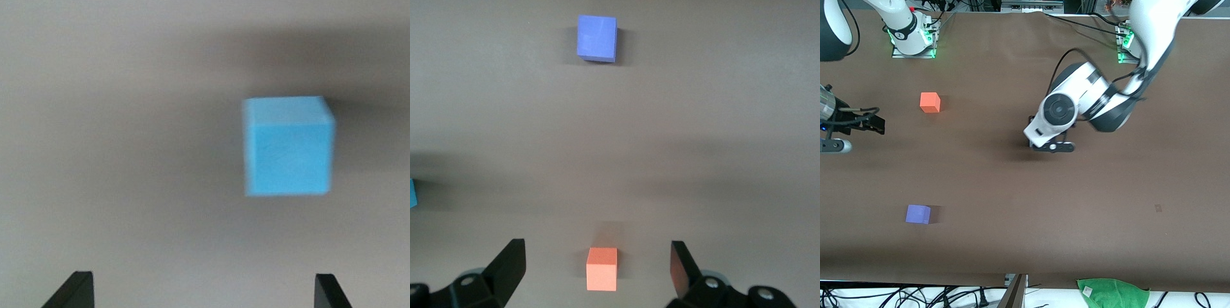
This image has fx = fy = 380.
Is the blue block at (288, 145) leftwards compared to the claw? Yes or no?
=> no
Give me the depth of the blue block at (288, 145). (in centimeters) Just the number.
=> 23.9
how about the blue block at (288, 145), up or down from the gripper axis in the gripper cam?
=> up
